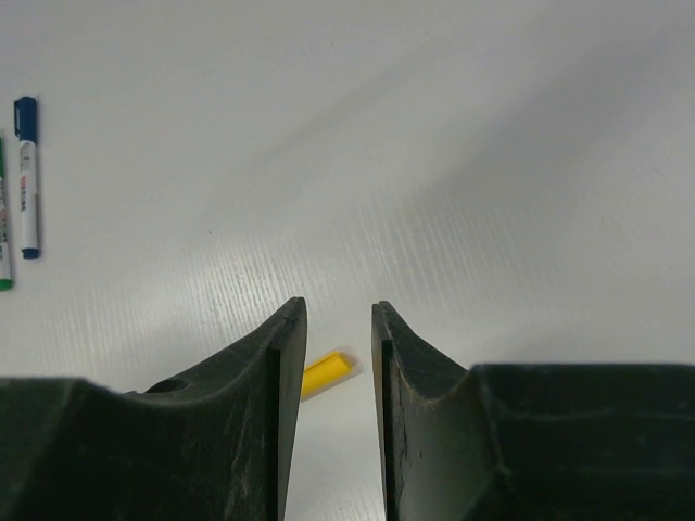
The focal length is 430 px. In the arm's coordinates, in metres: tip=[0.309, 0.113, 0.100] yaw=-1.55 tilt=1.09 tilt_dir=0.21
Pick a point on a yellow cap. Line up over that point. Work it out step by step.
Yellow cap: pixel (333, 366)
Going straight down, the gripper lands at: (407, 315)
Gap right in the image ≈ -0.040 m
Gap up in the image ≈ -0.027 m
Image right, in the arm's axes = (cos(yaw), sin(yaw)) = (cos(-1.55), sin(-1.55)) = (0.021, -1.000)
Image up, in the arm's axes = (-sin(yaw), cos(yaw)) = (1.000, 0.021)
Move = gap right × image right + gap up × image up = -0.040 × (0.021, -1.000) + (-0.027) × (1.000, 0.021) = (-0.028, 0.039) m
New position = tip + move = (0.309, 0.113) + (-0.028, 0.039) = (0.281, 0.152) m
Length of the move = √((-0.028)² + 0.039²) = 0.048 m
Lined up before the move (within 0.02 m)? 0.048 ≥ 0.02, so no
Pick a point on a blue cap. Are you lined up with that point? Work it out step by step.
Blue cap: pixel (25, 105)
Going straight down, the gripper lands at: (407, 315)
Gap right in the image ≈ -0.316 m
Gap up in the image ≈ 0.177 m
Image right, in the arm's axes = (cos(yaw), sin(yaw)) = (cos(-1.55), sin(-1.55)) = (0.021, -1.000)
Image up, in the arm's axes = (-sin(yaw), cos(yaw)) = (1.000, 0.021)
Move = gap right × image right + gap up × image up = -0.316 × (0.021, -1.000) + 0.177 × (1.000, 0.021) = (0.170, 0.320) m
New position = tip + move = (0.309, 0.113) + (0.170, 0.320) = (0.479, 0.433) m
Length of the move = √(0.170² + 0.320²) = 0.362 m
Lined up (within 0.02 m)? 0.362 ≥ 0.02, so no
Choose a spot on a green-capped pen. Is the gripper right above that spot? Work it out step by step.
Green-capped pen: pixel (5, 268)
Going straight down, the gripper lands at: (407, 315)
Gap right in the image ≈ -0.321 m
Gap up in the image ≈ 0.040 m
Image right, in the arm's axes = (cos(yaw), sin(yaw)) = (cos(-1.55), sin(-1.55)) = (0.021, -1.000)
Image up, in the arm's axes = (-sin(yaw), cos(yaw)) = (1.000, 0.021)
Move = gap right × image right + gap up × image up = -0.321 × (0.021, -1.000) + 0.040 × (1.000, 0.021) = (0.033, 0.322) m
New position = tip + move = (0.309, 0.113) + (0.033, 0.322) = (0.342, 0.435) m
Length of the move = √(0.033² + 0.322²) = 0.324 m
Lined up (within 0.02 m)? 0.324 ≥ 0.02, so no
